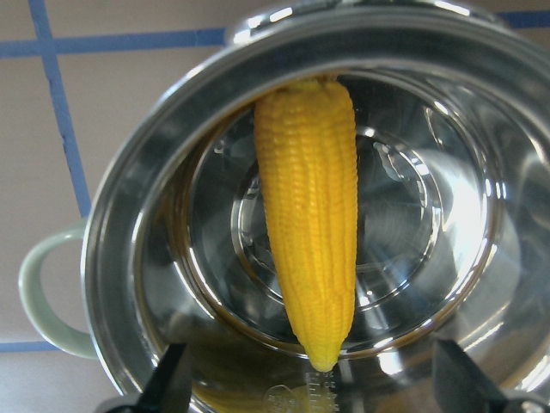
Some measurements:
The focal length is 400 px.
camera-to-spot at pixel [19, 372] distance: 35.9 cm
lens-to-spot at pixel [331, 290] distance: 21.4 cm
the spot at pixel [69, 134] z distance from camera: 27.5 cm
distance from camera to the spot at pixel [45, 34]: 25.1 cm
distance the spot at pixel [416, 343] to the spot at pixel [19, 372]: 34.7 cm
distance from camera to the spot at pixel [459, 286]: 25.1 cm
